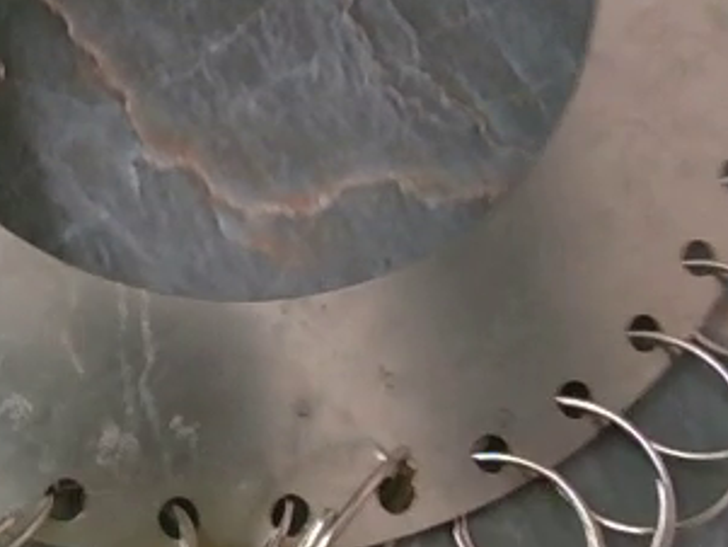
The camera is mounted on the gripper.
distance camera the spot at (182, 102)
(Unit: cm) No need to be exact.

13 cm

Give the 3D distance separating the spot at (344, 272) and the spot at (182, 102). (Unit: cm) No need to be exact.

3 cm

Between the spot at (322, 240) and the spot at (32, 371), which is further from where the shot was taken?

the spot at (322, 240)

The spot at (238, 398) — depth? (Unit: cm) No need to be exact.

10 cm

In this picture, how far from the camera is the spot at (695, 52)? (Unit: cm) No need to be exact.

12 cm

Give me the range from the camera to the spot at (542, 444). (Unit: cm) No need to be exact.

11 cm

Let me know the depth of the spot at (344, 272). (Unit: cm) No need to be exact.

12 cm

